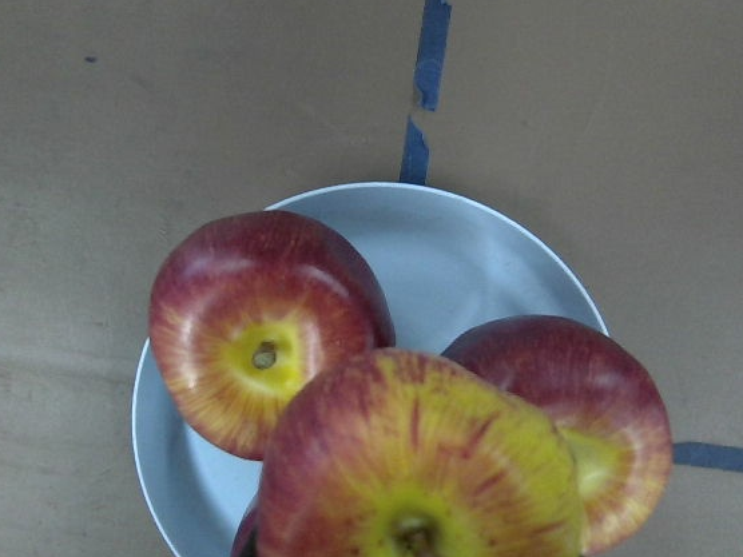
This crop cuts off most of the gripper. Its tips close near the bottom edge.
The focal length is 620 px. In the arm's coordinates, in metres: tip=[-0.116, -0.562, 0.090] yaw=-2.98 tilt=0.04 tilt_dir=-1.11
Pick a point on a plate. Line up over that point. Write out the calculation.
Plate: pixel (453, 263)
Spot straight below the gripper: (385, 433)
Gap right in the picture ≈ 0.026 m
Gap up in the picture ≈ 0.068 m
Picture right, in the arm's axes = (cos(yaw), sin(yaw)) = (cos(-2.98), sin(-2.98)) = (-0.987, -0.161)
Picture up, in the arm's axes = (-sin(yaw), cos(yaw)) = (0.161, -0.987)
Move = gap right × picture right + gap up × picture up = 0.026 × (-0.987, -0.161) + 0.068 × (0.161, -0.987) = (-0.015, -0.071) m
Goal = tip + move = (-0.116, -0.562) + (-0.015, -0.071) = (-0.131, -0.633) m
Length of the move = √((-0.015)² + (-0.071)²) = 0.073 m
Lined up already (within 0.02 m)? 0.073 ≥ 0.02, so no
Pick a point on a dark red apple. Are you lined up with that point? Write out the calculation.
Dark red apple: pixel (263, 298)
Spot straight below the gripper: (385, 433)
Gap right in the picture ≈ -0.036 m
Gap up in the picture ≈ 0.060 m
Picture right, in the arm's axes = (cos(yaw), sin(yaw)) = (cos(-2.98), sin(-2.98)) = (-0.987, -0.161)
Picture up, in the arm's axes = (-sin(yaw), cos(yaw)) = (0.161, -0.987)
Move = gap right × picture right + gap up × picture up = -0.036 × (-0.987, -0.161) + 0.060 × (0.161, -0.987) = (0.045, -0.053) m
Goal = tip + move = (-0.116, -0.562) + (0.045, -0.053) = (-0.071, -0.615) m
Length of the move = √(0.045² + (-0.053)²) = 0.070 m
Lined up (within 0.02 m)? 0.070 ≥ 0.02, so no
